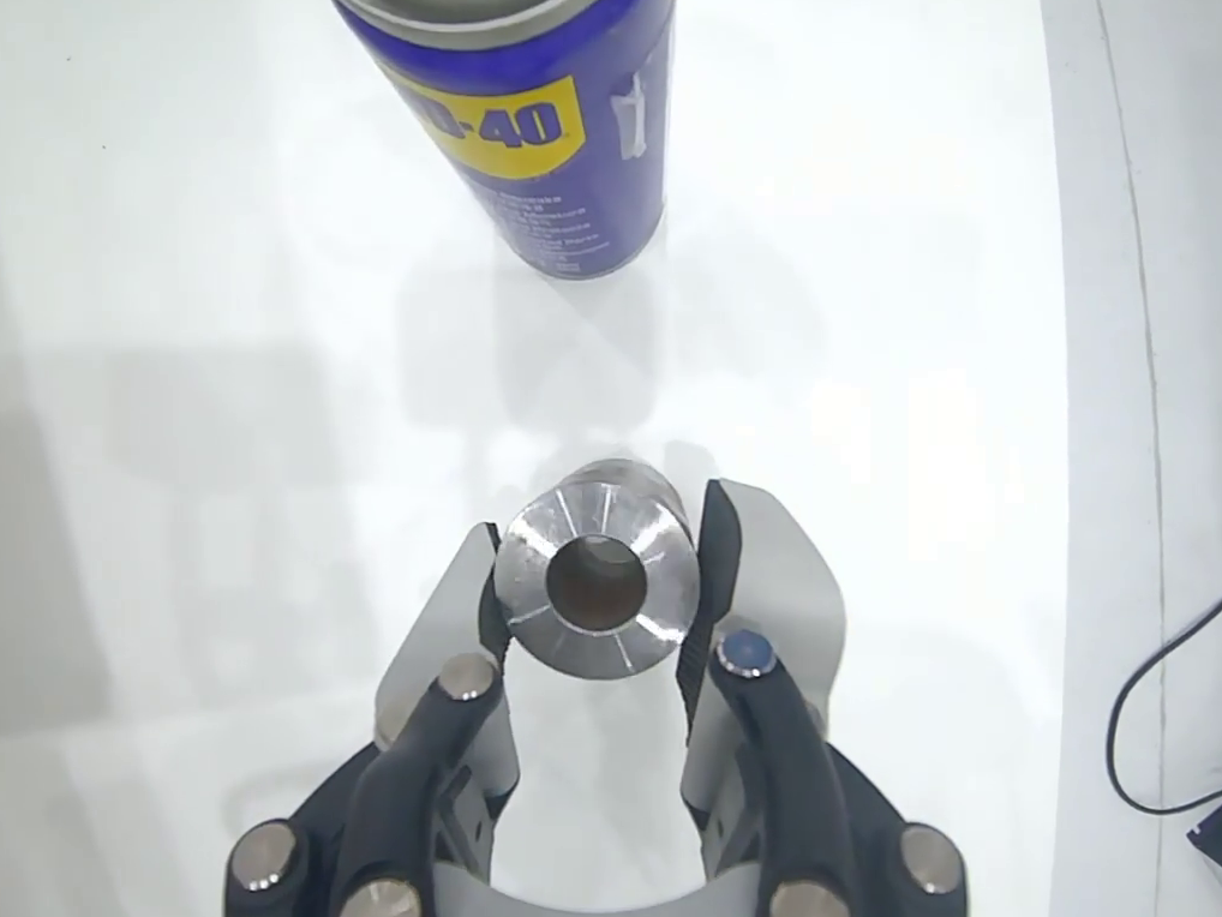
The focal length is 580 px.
Side to side, the width of the short metal cylinder located at x=603, y=587 is about 3.5 cm.
Comparing the short metal cylinder located at x=603, y=587 with the blue spray can located at x=525, y=73, the nearer to the camera is the blue spray can.
